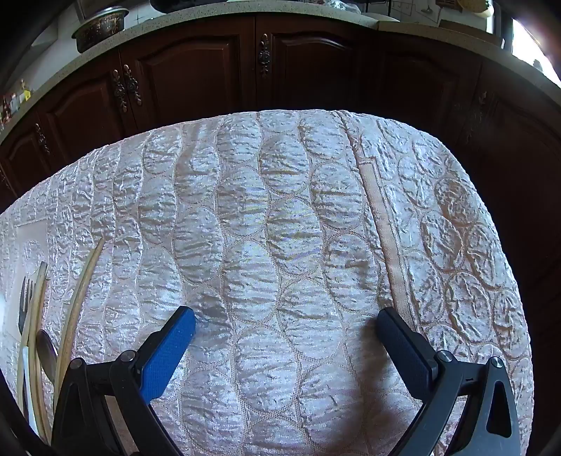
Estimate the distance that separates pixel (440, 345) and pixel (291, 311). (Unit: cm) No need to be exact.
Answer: 8 cm
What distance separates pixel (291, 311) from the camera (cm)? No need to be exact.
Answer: 11 cm
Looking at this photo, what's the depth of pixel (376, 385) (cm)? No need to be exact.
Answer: 8 cm
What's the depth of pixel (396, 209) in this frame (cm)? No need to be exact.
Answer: 12 cm
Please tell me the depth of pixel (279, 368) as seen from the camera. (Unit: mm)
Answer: 90 mm
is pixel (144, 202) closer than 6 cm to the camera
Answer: no
